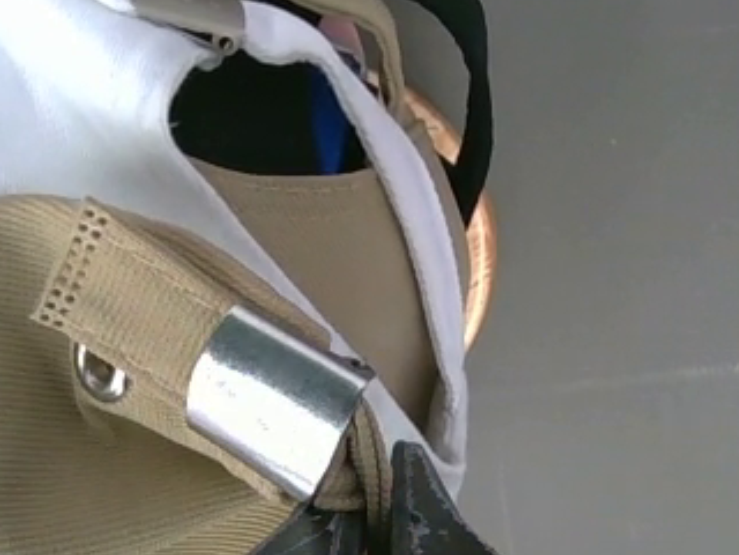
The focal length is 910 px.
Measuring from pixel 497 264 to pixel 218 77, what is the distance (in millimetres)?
216

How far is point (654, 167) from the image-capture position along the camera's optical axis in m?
0.353

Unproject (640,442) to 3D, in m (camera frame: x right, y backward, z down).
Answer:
(0.114, -0.373, 0.070)

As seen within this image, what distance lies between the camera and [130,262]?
0.434 ft

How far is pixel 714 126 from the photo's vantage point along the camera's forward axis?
346 mm

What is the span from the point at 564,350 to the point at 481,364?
0.116 feet

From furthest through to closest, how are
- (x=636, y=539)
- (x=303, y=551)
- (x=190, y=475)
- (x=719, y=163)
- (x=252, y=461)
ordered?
(x=636, y=539) → (x=719, y=163) → (x=190, y=475) → (x=252, y=461) → (x=303, y=551)

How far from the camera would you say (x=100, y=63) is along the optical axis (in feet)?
0.512

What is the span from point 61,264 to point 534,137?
258mm

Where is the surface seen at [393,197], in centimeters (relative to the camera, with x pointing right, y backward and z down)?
(0.5, -17.8, -1.5)

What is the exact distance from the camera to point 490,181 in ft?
1.205

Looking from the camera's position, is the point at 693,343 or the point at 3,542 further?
the point at 693,343

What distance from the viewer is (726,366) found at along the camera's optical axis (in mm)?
360

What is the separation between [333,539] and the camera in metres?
0.099

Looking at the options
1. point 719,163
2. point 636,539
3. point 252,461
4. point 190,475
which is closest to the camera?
point 252,461

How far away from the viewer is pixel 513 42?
35.6cm

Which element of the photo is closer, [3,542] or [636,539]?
[3,542]

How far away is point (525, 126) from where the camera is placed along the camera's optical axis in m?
0.361

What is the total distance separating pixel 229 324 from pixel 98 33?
63 mm

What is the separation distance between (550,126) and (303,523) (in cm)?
28.0

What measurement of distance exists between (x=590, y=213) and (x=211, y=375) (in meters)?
0.263

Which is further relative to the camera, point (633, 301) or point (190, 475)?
point (633, 301)

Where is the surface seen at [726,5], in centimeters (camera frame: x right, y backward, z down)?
(13.3, -33.8, -10.1)
